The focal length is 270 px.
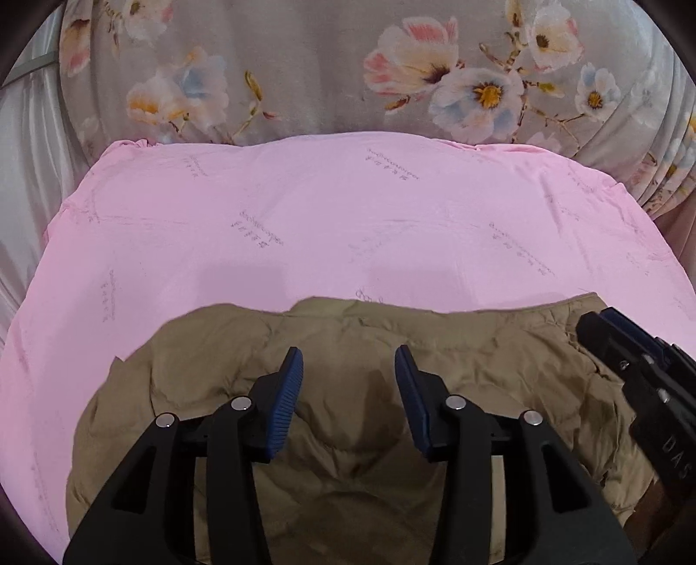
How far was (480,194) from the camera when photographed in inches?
14.20

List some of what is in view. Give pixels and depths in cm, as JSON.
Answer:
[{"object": "pink sheet", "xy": [305, 226], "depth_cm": 31.9}]

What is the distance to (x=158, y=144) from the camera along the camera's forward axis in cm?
44.7

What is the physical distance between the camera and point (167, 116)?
401mm

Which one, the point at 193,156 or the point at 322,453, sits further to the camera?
the point at 193,156

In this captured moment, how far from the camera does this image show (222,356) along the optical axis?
14.0 centimetres

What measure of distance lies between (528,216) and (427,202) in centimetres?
17.2

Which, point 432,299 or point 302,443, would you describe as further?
point 432,299

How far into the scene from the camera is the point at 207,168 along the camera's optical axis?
15.48 inches

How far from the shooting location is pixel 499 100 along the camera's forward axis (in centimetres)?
38.9

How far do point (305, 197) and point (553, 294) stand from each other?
34.5cm

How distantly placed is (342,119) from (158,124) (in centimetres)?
42.2

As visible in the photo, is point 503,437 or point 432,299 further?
point 432,299

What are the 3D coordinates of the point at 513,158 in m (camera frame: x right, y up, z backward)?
(0.361, 0.269, -0.455)

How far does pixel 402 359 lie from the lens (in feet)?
0.353

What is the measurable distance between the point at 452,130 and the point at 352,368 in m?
0.543

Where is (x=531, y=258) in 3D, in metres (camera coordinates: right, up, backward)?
(0.236, 0.030, -0.283)

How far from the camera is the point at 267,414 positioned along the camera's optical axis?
0.073 metres
